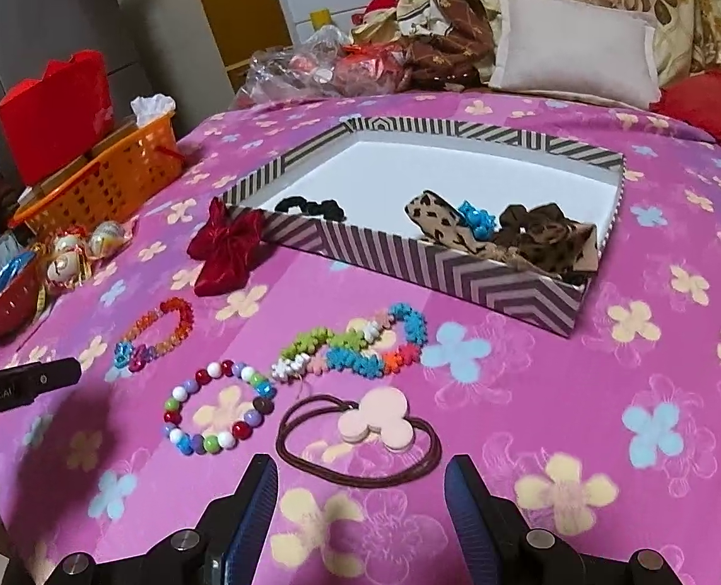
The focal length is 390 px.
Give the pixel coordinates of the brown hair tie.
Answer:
[358, 444]

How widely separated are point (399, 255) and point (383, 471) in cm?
13.2

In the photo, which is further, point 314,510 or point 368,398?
point 368,398

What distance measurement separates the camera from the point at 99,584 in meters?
0.051

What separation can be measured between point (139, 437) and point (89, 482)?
1.98 inches

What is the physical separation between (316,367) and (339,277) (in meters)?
0.085

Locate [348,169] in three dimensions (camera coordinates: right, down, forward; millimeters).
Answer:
(-13, -140, 426)

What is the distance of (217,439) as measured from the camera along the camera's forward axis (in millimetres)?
186

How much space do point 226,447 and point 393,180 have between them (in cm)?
29.5

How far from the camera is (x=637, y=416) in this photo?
150 mm

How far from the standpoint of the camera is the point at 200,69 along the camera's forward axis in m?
1.357

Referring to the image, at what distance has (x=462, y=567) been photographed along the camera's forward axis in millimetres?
120

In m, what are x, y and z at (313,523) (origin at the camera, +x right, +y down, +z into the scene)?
(-0.021, 0.100, 0.147)

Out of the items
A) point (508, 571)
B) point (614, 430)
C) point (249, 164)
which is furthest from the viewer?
point (249, 164)

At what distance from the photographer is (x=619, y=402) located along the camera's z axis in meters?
0.159

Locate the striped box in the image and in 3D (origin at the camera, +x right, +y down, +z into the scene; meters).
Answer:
[483,285], at (0.069, -0.005, 0.212)

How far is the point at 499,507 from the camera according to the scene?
0.256 ft

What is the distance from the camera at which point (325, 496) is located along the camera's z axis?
0.514 ft

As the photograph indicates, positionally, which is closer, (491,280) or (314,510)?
(314,510)
